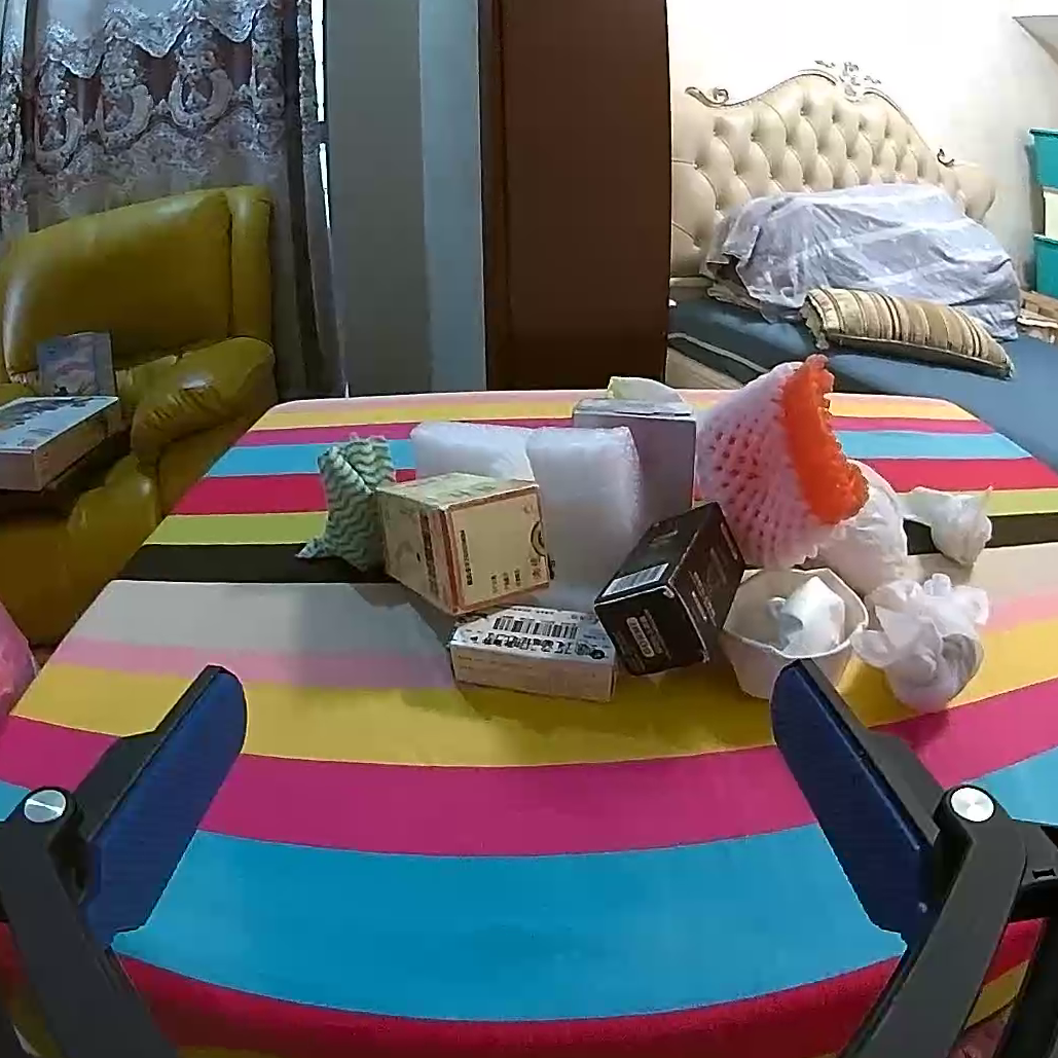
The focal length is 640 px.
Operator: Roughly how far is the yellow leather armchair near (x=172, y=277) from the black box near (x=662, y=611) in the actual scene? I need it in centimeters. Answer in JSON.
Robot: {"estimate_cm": 153.5}
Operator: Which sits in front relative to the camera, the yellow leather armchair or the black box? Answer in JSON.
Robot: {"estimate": "black box"}
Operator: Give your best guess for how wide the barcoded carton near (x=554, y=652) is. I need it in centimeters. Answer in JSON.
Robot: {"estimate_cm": 3.8}
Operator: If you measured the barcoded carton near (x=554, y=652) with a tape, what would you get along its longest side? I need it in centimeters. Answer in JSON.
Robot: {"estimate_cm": 7.2}
